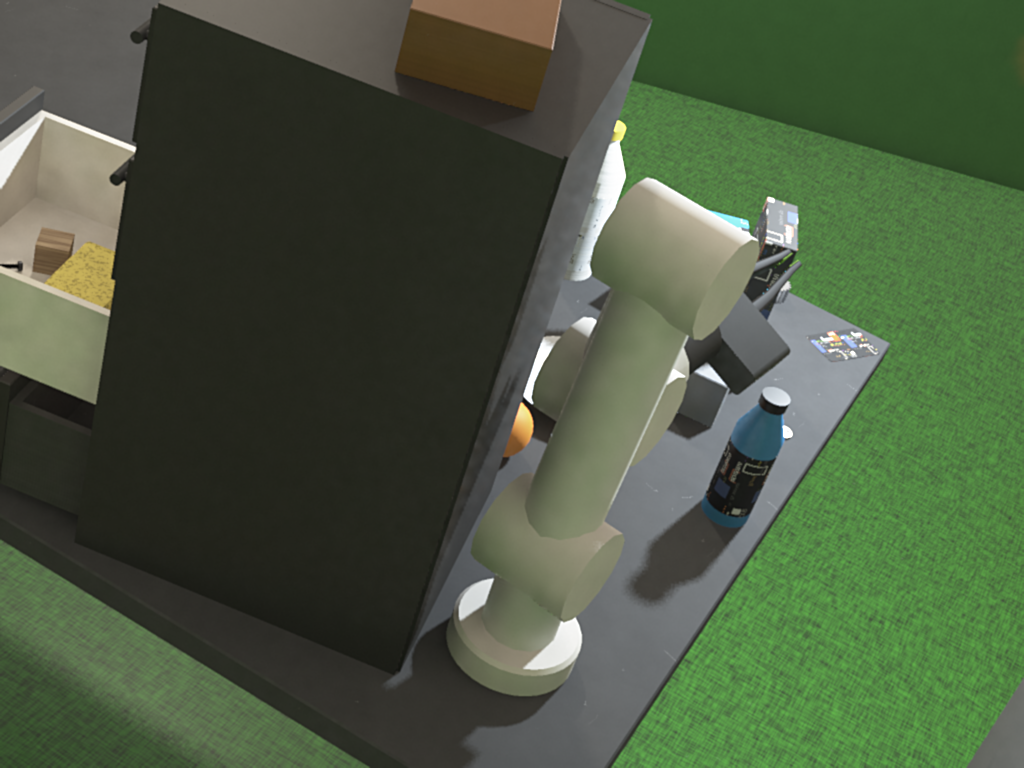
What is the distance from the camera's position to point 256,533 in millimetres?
1488

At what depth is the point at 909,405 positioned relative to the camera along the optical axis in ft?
12.63

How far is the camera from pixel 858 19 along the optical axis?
4640 millimetres

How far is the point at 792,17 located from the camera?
4651 millimetres

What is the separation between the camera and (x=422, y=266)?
1297 mm

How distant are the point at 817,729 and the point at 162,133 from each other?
1997mm

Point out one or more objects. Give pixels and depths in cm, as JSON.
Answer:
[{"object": "bottle", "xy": [747, 461], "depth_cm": 177.2}]

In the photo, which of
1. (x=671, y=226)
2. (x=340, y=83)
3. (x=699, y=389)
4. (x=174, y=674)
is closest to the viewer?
(x=340, y=83)

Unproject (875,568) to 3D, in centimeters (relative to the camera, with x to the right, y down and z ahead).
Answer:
(70.8, 35.9, 335.4)

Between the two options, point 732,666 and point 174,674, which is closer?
point 174,674

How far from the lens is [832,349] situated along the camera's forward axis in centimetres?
216.1

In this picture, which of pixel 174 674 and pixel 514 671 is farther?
pixel 174 674

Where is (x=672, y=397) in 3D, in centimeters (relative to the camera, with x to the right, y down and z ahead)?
(13.9, 1.2, 148.6)

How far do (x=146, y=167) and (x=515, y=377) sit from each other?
37.8cm

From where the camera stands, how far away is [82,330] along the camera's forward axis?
145.0 cm

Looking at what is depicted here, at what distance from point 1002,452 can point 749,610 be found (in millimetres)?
949

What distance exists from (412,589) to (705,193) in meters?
3.04

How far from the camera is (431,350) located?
52.58 inches
